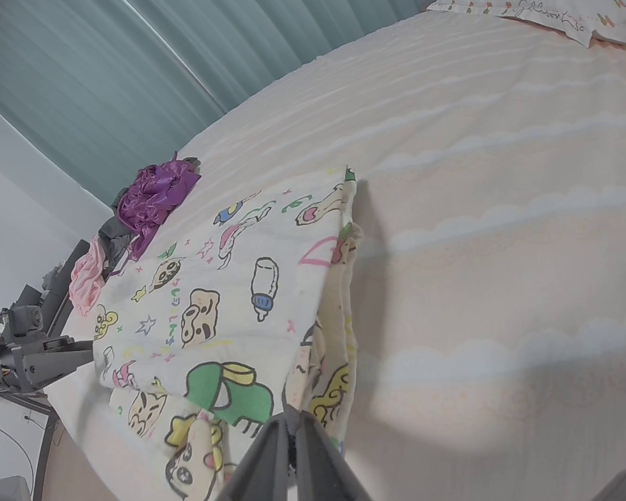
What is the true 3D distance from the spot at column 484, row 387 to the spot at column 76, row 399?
About 19.7 inches.

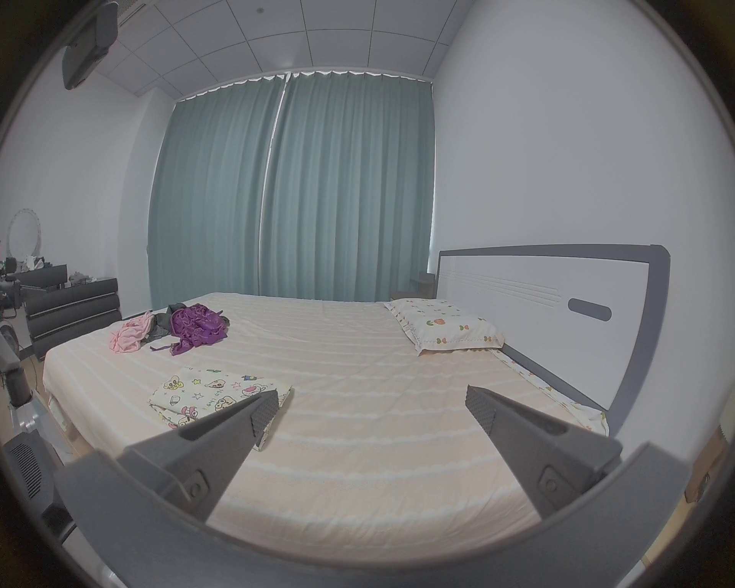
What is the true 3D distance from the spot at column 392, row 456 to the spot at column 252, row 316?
About 39.8 inches.

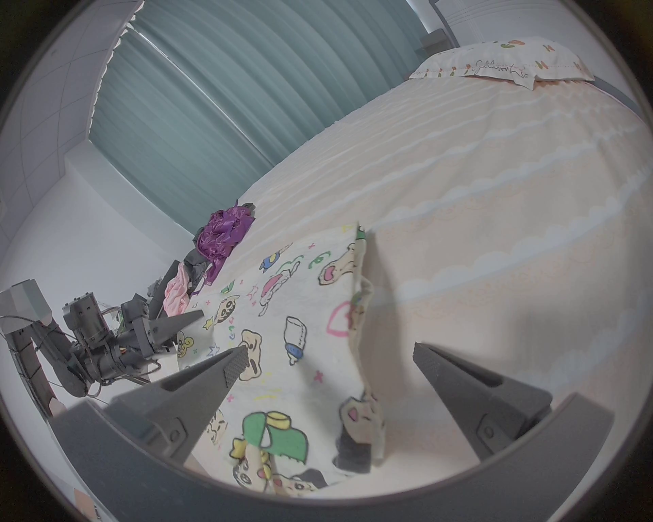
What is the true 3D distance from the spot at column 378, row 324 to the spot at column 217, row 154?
About 75.2 inches.

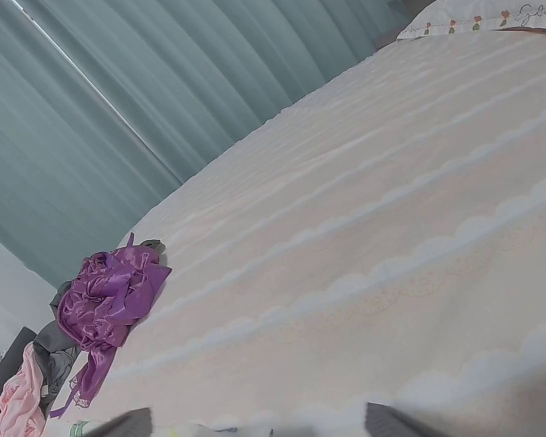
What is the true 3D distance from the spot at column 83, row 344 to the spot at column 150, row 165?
About 51.5 inches.

